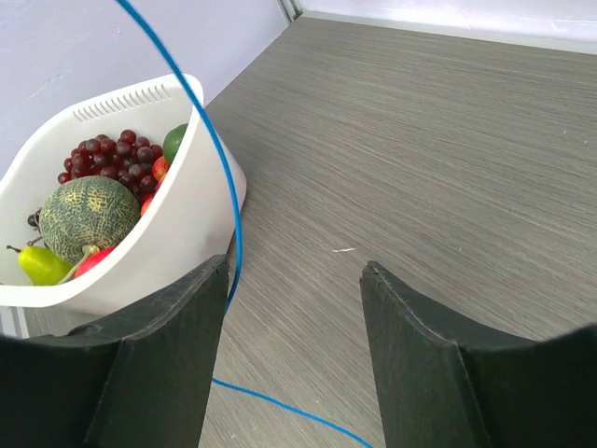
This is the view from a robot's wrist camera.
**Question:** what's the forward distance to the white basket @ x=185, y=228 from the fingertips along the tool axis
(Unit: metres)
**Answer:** about 0.144 metres

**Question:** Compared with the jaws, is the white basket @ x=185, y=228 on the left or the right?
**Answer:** left

